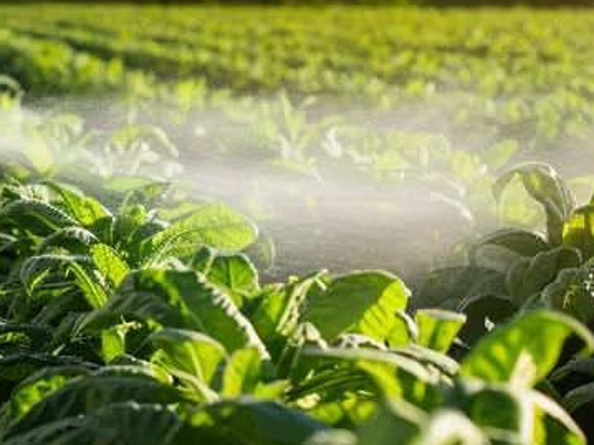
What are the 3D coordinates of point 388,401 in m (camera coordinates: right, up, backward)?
(0.09, -0.19, -1.24)

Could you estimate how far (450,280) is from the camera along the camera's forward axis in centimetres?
299

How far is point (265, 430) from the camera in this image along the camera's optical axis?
149cm

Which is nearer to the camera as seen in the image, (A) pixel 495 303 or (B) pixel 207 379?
(B) pixel 207 379

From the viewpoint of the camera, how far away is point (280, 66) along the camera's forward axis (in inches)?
408

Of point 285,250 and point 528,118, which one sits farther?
point 528,118

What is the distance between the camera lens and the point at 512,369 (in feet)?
5.49

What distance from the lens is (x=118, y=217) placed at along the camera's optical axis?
9.69ft

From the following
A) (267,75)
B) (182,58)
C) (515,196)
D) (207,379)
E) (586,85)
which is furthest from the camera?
(182,58)

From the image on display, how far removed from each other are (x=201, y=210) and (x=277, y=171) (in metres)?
1.43

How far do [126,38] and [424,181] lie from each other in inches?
500

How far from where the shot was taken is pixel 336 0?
76.0 meters

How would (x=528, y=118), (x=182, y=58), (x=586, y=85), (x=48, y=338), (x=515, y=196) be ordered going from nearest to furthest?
(x=48, y=338), (x=515, y=196), (x=528, y=118), (x=586, y=85), (x=182, y=58)

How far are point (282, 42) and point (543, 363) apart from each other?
13.0 m

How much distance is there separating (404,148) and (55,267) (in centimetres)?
191

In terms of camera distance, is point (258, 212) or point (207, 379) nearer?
point (207, 379)

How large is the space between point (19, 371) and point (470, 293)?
111cm

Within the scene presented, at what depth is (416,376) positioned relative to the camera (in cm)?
169

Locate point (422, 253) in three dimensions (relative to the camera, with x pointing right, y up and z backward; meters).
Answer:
(0.38, -0.09, -3.52)

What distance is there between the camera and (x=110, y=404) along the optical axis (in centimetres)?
181

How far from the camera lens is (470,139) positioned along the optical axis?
5.75 metres

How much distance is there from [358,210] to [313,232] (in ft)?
0.58

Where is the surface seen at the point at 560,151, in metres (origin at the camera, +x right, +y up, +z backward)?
(1.12, 0.31, -5.02)
